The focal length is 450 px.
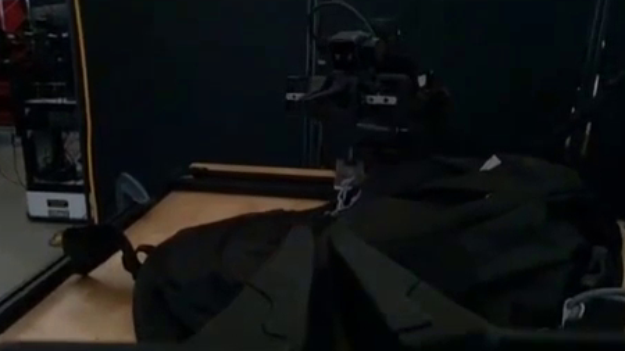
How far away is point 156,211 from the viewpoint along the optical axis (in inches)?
26.78

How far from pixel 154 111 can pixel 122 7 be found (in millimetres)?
354

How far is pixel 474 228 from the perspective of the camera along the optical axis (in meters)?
0.34

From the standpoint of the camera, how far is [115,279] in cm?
48.8

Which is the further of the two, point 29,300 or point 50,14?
point 50,14

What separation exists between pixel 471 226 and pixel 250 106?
115.0cm

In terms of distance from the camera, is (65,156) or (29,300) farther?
(65,156)

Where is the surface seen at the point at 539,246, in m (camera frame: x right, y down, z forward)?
(0.159, 0.050, 0.333)

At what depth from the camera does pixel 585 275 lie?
324mm

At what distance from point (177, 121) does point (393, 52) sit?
101.7 cm

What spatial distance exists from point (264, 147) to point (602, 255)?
1.18 m

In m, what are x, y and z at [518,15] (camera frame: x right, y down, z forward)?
(0.575, -0.449, 1.305)

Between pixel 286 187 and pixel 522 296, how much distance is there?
1.684 ft

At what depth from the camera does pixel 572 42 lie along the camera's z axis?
1305 mm

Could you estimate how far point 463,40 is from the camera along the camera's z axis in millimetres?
1339

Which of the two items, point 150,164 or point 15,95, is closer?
point 150,164

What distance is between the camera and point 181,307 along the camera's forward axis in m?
0.38

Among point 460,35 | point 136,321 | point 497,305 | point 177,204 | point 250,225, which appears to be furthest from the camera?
point 460,35

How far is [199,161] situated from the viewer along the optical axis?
4.922 ft

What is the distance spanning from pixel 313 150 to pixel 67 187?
2076 mm

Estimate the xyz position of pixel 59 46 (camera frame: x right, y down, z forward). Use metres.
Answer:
(-1.584, -0.809, 2.646)

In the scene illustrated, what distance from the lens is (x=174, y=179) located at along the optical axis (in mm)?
784

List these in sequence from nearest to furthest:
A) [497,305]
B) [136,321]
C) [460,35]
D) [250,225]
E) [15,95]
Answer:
[497,305], [136,321], [250,225], [460,35], [15,95]
